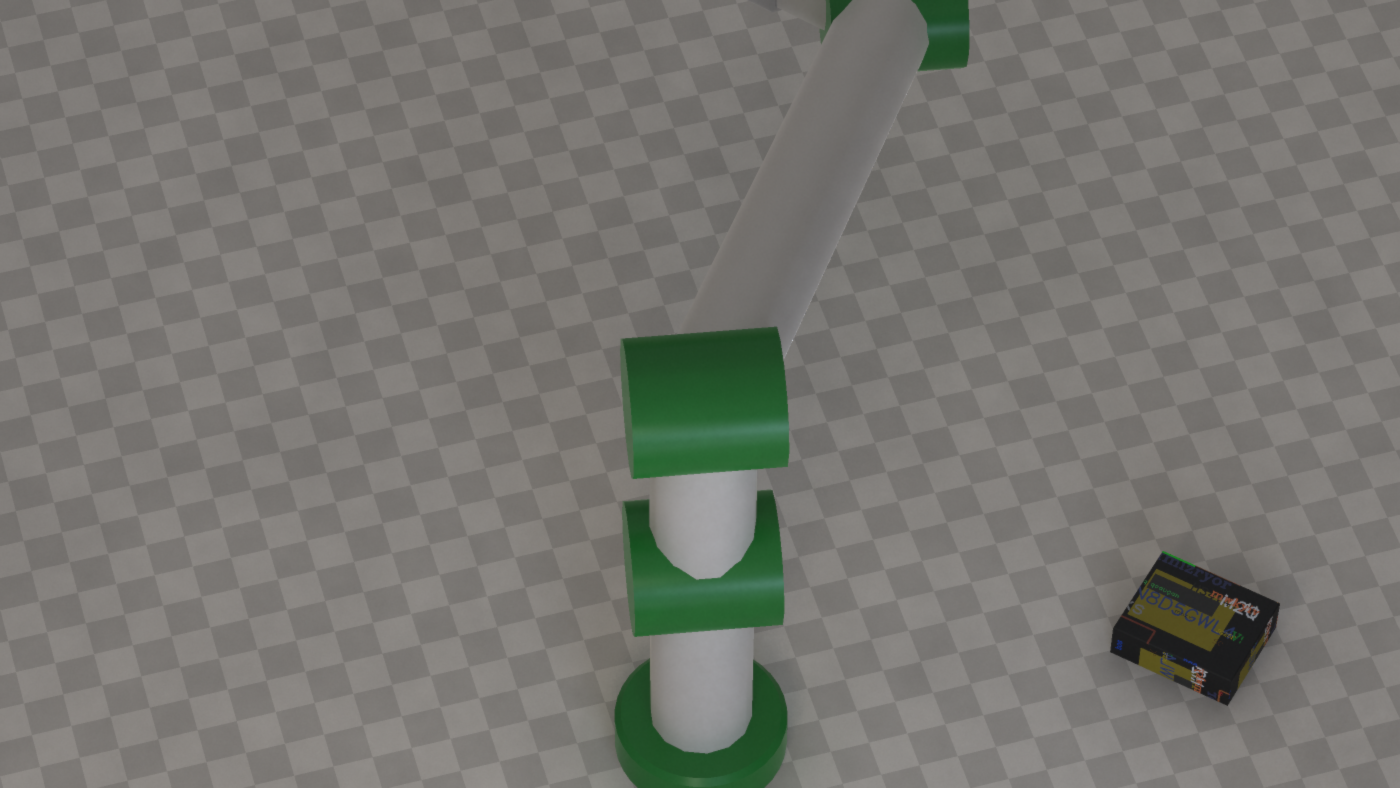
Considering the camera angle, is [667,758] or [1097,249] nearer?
[667,758]

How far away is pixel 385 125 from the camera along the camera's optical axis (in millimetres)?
3488

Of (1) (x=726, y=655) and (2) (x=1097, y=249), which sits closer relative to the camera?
(1) (x=726, y=655)

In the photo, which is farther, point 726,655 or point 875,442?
point 875,442

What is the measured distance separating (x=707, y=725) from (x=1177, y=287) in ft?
1.734

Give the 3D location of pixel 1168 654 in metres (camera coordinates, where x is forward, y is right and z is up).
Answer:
(3.174, 0.301, -0.167)

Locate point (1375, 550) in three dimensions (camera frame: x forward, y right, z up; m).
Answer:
(3.260, 0.445, -0.103)

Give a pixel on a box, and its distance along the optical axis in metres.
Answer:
[1194, 628], 3.185 metres

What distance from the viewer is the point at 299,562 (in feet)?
10.660

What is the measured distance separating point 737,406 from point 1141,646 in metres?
0.453

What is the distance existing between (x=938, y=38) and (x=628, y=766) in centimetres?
52.0

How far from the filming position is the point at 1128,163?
3470 mm

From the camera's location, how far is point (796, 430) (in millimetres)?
3320

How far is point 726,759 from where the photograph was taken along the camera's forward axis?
122.50 inches

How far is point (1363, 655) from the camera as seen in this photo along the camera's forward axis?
3.207 meters

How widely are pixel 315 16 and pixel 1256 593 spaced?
32.67 inches

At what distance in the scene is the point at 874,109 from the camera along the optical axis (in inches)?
123.03

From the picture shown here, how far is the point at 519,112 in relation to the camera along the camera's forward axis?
3.496 meters
